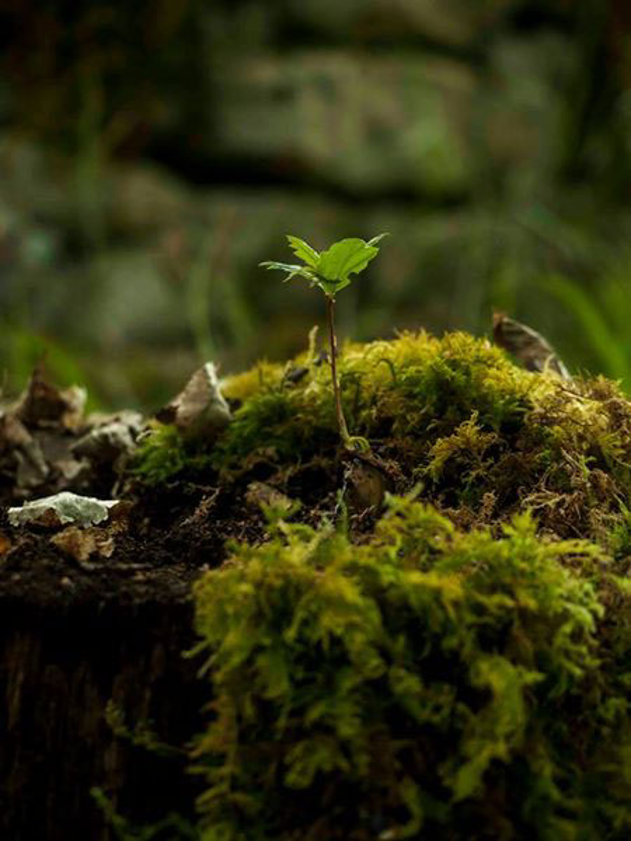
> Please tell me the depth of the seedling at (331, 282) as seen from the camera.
Looks like 54.5 cm.
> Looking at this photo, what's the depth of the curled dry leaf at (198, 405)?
The camera is 62.4 cm from the curled dry leaf at (198, 405).
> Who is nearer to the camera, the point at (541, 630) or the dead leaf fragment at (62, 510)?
The point at (541, 630) is nearer.
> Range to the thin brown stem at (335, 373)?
Maybe 55.7 cm.
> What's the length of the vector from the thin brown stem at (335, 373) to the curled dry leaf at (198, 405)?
About 8.8 cm, straight-line.
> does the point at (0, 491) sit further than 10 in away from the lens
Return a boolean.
True
